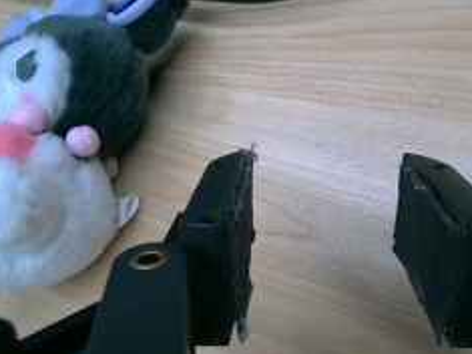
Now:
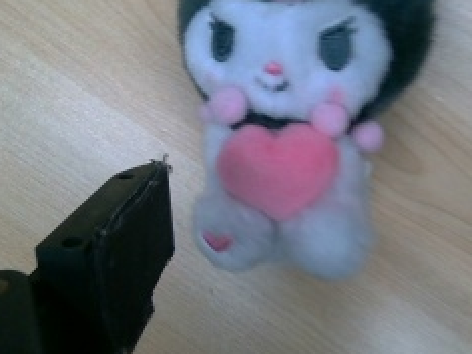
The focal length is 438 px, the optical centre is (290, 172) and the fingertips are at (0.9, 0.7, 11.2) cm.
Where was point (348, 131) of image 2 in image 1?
[55, 131]
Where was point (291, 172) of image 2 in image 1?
out of view
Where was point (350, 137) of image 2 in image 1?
[54, 136]
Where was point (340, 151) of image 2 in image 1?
[36, 141]
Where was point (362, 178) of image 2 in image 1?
[70, 170]
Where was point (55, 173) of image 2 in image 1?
out of view
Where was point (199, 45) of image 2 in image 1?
out of view
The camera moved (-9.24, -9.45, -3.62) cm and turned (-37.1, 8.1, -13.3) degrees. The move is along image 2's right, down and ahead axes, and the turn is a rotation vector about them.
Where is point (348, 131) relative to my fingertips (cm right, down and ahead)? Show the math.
Same point in image 1: (55, 131)
Lens distortion: small
Without the rotation = (55, 131) rotated by (37.1, -8.1, 13.3) degrees = (-95, -370)
Disparity in y = -370 - 131 = -501 px
Pixels from centre = -370 - 172 = -542 px
Depth = (focal length * move down - pixels from centre * move ahead) / disparity = (438 * (-9.45) - (-542) * (-3.62)) / (-501) = (-4139.1 - 1962.04) / (-501) = -6101.14 / (-501) = 12.2 cm
Right of the camera = (x - centre x) * depth / focal length = (348 - 290) * 12.2 / 438 = 1.6 cm
Down from the camera = (y - centre y) * depth / focal length = (131 - 172) * 12.2 / 438 = -1.1 cm
Offset = (right, down, depth) - fingertips = (1.6, -1.1, 12.2) - (0.9, 0.7, 11.2) = (0.7, -1.8, 1.0) cm
If I closed now, would that point be between the fingertips? maybe
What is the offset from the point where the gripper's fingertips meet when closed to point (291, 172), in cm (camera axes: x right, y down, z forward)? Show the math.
Same point in image 1: out of view, so can't triangulate
Depth ≈ 11.0 cm
Right of the camera = (x - centre x) * depth / focal length = (291 - 290) * 11.0 / 438 = 0.0 cm
Down from the camera = (y - centre y) * depth / focal length = (172 - 172) * 11.0 / 438 = 0.0 cm
Offset = (right, down, depth) - fingertips = (0.0, 0.0, 11.0) - (0.9, 0.7, 11.2) = (-0.9, -0.7, -0.2) cm
If I closed now, would that point be between the fingertips? yes
